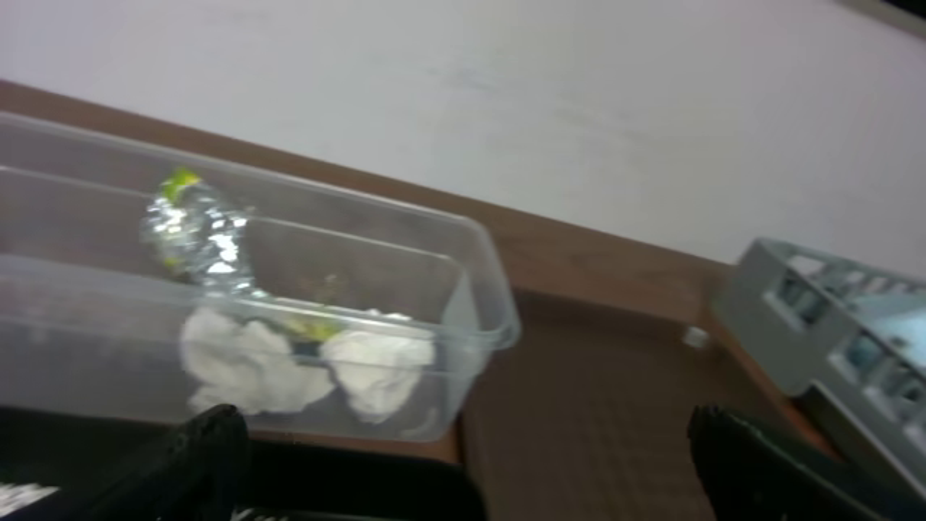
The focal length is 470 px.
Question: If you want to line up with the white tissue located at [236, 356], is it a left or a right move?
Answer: Left

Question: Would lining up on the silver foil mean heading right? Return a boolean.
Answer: False

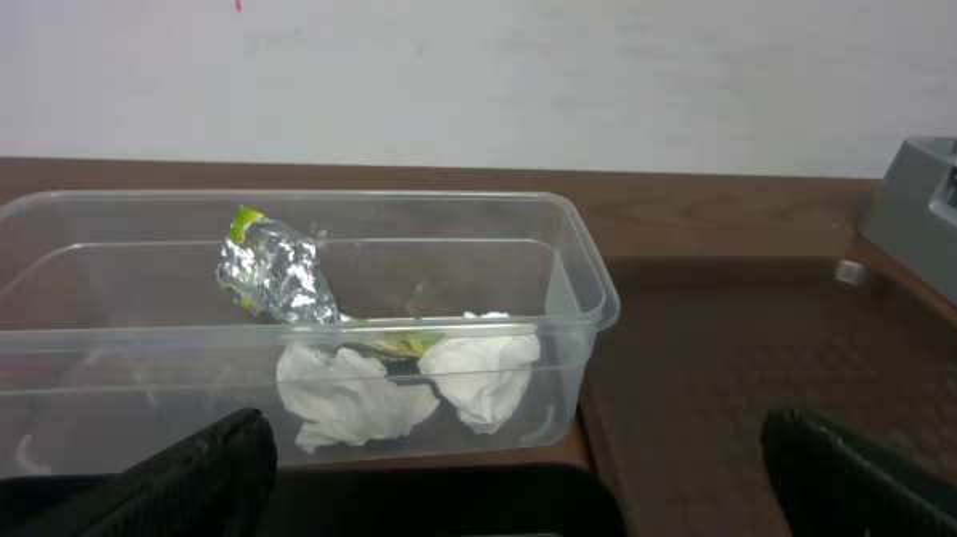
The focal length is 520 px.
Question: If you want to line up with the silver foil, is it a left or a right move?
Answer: Left

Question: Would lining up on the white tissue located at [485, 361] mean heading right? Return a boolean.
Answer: False

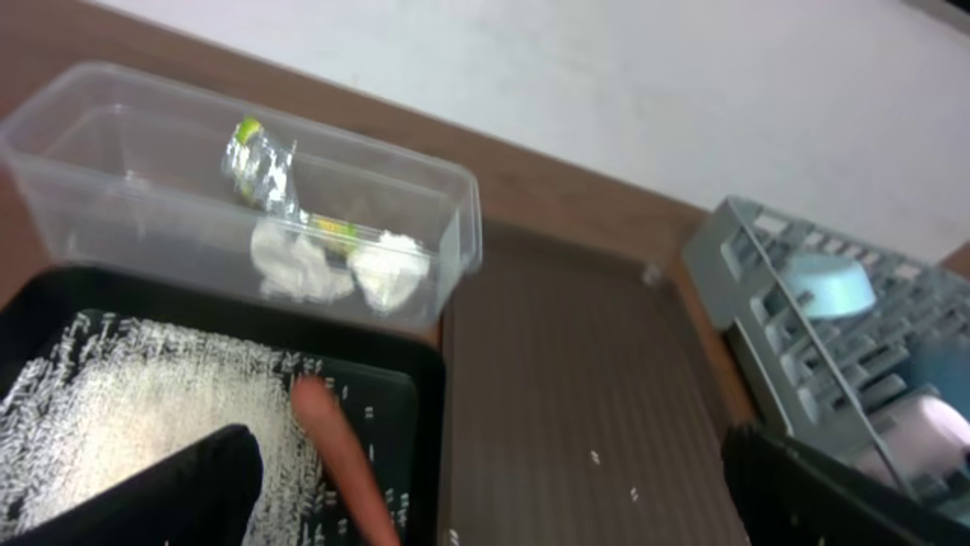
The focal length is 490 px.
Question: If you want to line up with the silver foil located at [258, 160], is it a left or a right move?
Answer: Left

